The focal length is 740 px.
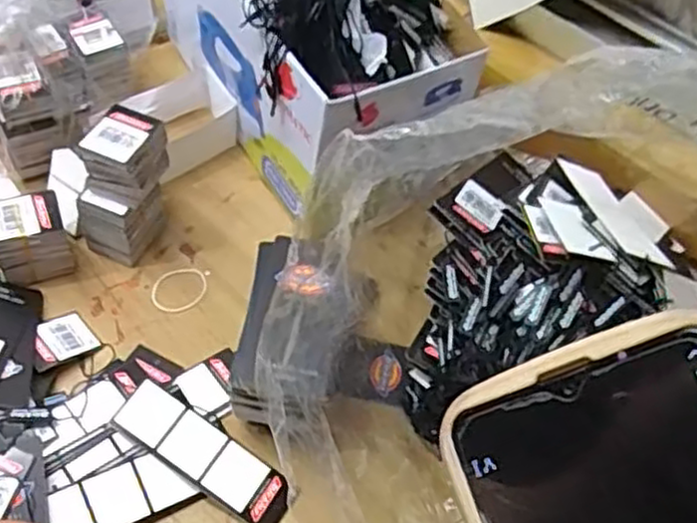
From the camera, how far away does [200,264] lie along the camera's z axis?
551mm

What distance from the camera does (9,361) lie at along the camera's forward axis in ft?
1.471

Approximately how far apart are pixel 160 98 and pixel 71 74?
0.072 m

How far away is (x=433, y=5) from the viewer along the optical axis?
1.757ft

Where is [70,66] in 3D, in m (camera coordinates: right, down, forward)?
(-0.222, -0.151, 0.587)

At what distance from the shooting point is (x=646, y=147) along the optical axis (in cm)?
57.1

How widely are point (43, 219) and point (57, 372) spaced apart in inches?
4.13

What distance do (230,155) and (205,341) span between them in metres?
0.186

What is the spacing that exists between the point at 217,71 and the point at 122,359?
253 mm

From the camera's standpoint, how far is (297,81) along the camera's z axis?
503mm

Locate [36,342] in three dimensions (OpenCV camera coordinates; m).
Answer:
(-0.210, 0.054, 0.471)

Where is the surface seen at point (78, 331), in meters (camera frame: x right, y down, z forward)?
(-0.189, 0.049, 0.491)

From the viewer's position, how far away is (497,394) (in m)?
0.204

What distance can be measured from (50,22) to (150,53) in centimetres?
10.3

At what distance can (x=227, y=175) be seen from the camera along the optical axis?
0.611 m

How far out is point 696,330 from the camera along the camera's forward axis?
18.2 cm

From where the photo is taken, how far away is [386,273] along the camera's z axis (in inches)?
22.10

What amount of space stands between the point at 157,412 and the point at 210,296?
115mm
